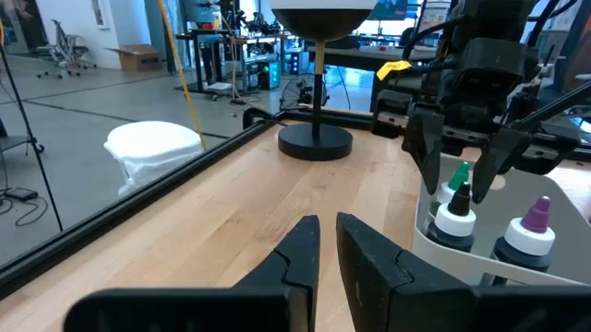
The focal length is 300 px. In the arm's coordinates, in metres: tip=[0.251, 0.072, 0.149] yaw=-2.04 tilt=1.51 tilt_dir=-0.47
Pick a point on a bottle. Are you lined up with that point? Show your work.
Bottle: at (450, 229)
Going straight down, the gripper lands: below the picture
Error right in the picture ≈ 0.111 m
Error up in the picture ≈ 0.102 m
Picture right, in the arm's axes = (cos(yaw), sin(yaw)) = (cos(-2.04), sin(-2.04)) = (-0.452, -0.892)
Picture up, in the arm's axes = (-sin(yaw), cos(yaw)) = (0.892, -0.452)
Move = error right × picture right + error up × picture up = 0.111 × (-0.452, -0.892) + 0.102 × (0.892, -0.452) = (0.041, -0.145) m
New position = tip + move = (0.251, 0.072) + (0.041, -0.145) = (0.292, -0.073) m
Length of the move = √(0.041² + (-0.145)²) = 0.151 m
Lined up (within 0.02 m)? 0.151 ≥ 0.02, so no
